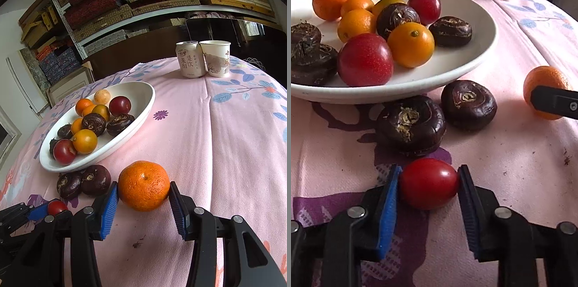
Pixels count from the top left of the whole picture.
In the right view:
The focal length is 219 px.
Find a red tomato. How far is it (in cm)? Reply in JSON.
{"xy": [428, 182], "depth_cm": 10.4}
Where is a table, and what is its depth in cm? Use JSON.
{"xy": [538, 168], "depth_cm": 14.3}
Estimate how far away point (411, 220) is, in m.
0.112
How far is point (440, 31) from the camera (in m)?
0.192
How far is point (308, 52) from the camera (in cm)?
13.5
